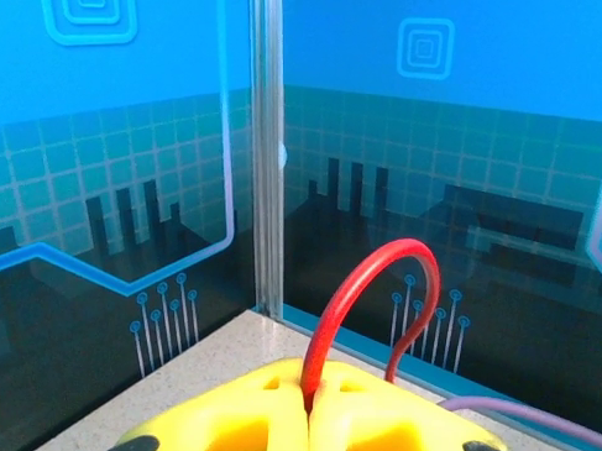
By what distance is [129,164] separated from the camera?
63.2cm

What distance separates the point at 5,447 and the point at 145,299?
0.789ft

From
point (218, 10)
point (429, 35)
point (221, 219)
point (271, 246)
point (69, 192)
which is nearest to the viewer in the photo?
point (69, 192)

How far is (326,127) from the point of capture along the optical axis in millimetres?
755

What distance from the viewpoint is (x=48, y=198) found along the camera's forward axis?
554 mm

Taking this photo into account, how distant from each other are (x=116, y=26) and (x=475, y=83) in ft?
1.463

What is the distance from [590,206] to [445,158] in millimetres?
185

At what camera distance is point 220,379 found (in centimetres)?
72.8

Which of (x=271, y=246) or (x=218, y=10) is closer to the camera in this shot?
(x=218, y=10)

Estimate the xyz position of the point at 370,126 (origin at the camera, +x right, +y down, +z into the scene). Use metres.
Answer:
(0.102, -0.146, 0.708)

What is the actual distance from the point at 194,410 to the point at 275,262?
827 millimetres

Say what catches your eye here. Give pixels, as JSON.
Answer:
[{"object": "red cable", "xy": [372, 274]}]

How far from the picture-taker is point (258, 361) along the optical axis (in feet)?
2.527

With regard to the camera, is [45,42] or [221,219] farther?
[221,219]

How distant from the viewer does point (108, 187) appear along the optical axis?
0.614 m

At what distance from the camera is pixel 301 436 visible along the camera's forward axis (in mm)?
65

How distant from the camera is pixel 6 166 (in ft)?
1.668

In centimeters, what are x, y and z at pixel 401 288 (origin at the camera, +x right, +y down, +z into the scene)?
(16.0, 10.0, 77.1)
